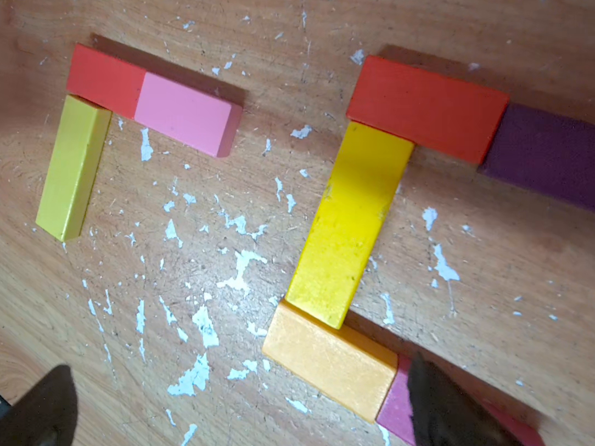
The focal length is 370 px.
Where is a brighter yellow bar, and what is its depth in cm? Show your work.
Location: (372, 152)
Edge pixels: (310, 314), (382, 131)
Size in pixels = √((382 - 310)² + (314 - 131)²) = 197 px
Real size ≈ 8.9 cm
Distance from the camera = focal length · real size / size in pixels = 370 · 8.9 / 197 = 16.7 cm
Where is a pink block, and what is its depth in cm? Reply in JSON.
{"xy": [190, 116], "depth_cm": 20.7}
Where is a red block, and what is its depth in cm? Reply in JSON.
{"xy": [438, 111], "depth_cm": 15.8}
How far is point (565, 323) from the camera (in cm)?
15.5
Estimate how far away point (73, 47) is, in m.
0.262
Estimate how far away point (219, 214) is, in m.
0.219
